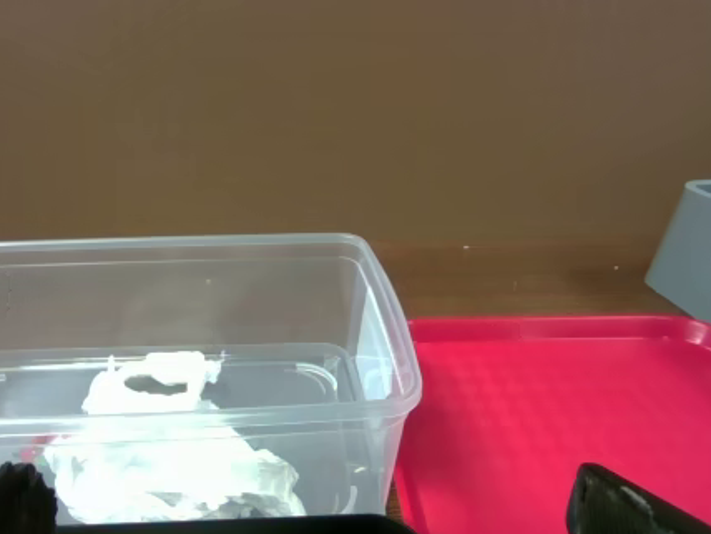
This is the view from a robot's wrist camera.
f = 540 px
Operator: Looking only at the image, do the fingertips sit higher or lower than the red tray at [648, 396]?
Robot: The fingertips are lower in the image.
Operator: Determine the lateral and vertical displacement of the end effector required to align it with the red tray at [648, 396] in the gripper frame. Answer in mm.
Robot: Move 239 mm right and 155 mm down.
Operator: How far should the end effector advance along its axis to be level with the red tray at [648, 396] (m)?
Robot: I'd say 0.241 m.
